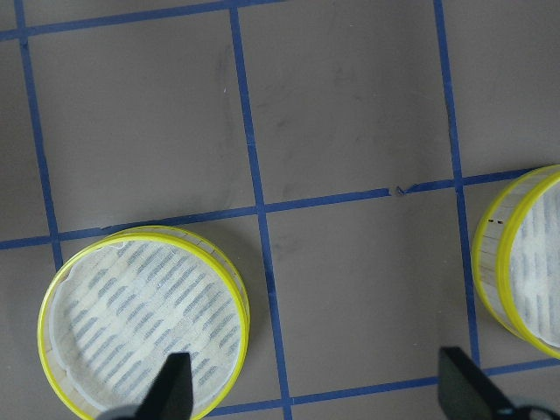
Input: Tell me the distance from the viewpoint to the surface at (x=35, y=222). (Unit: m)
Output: Approx. 0.472m.
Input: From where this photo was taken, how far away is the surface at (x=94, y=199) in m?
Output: Approx. 0.472m.
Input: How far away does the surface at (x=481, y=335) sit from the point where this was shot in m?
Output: Approx. 0.496m.
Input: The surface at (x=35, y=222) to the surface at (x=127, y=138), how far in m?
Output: Approx. 0.147m.
